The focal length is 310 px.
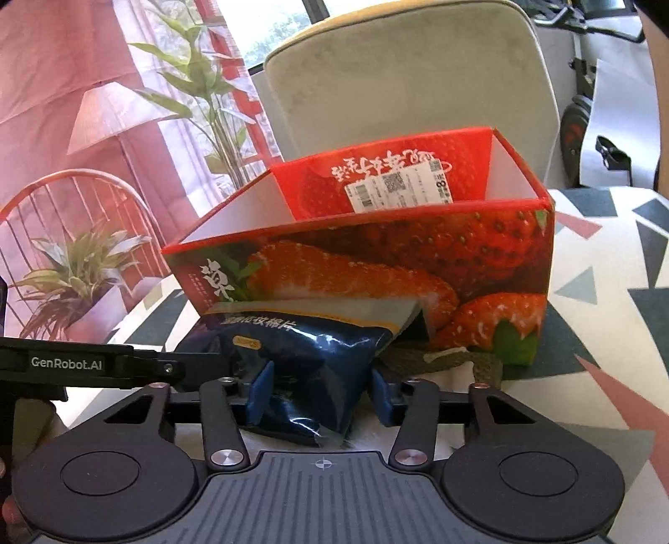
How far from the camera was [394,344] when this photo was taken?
21.9 cm

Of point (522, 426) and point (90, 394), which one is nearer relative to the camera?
point (522, 426)

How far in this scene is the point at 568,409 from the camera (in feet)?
0.49

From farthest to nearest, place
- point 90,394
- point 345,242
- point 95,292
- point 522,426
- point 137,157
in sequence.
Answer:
point 137,157, point 95,292, point 90,394, point 345,242, point 522,426

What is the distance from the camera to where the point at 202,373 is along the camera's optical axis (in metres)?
0.15

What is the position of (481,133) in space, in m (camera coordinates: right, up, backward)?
(0.182, 0.179, -0.284)

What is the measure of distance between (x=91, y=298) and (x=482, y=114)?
0.70 meters

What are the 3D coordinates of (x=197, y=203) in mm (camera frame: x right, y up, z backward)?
(-286, 208, -672)

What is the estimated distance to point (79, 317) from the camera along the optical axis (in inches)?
17.02

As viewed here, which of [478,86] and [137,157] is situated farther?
[137,157]

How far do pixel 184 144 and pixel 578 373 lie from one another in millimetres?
787

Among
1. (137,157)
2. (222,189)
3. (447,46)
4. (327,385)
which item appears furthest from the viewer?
(222,189)

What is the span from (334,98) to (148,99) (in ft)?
1.44

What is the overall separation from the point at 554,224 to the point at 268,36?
3.92m

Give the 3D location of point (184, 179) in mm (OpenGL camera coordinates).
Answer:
(-309, 258, -632)

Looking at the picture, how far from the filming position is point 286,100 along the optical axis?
1.397ft

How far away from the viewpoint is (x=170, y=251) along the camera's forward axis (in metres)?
0.26

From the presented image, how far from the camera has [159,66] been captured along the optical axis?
512 mm

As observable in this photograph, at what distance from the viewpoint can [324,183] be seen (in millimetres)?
401

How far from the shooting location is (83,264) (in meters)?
0.44

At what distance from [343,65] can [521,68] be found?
0.25m

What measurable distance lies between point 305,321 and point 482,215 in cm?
10.5

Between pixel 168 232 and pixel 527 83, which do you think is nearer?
pixel 527 83
